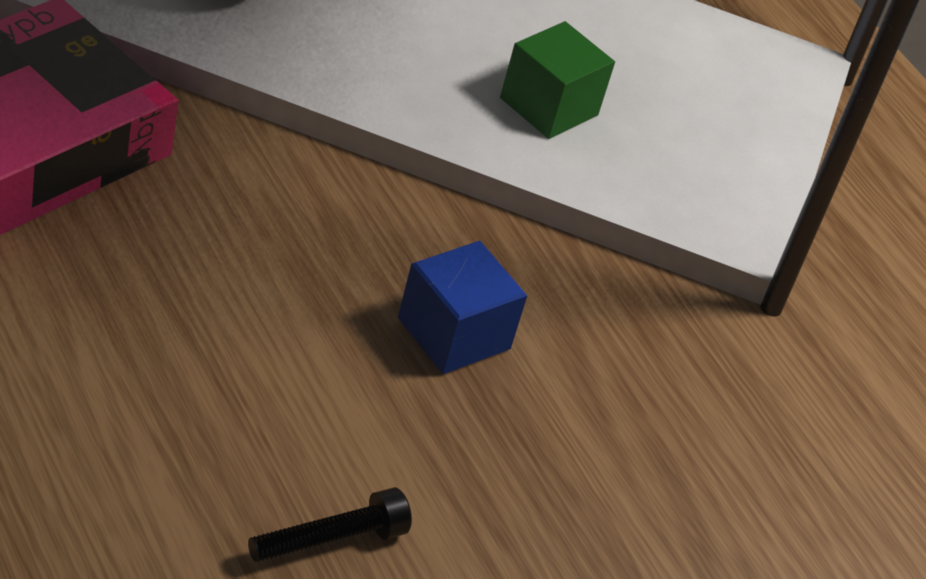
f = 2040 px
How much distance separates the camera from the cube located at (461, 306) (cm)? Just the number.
68.2
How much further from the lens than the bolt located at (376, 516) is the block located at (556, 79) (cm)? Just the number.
12.5
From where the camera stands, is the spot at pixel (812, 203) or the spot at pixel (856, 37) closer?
spot at pixel (812, 203)
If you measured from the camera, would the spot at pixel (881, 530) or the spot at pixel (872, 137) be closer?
spot at pixel (881, 530)
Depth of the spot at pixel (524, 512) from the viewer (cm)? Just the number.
66.3
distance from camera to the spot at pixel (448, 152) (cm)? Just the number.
76.1
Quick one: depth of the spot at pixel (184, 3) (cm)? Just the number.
79.2
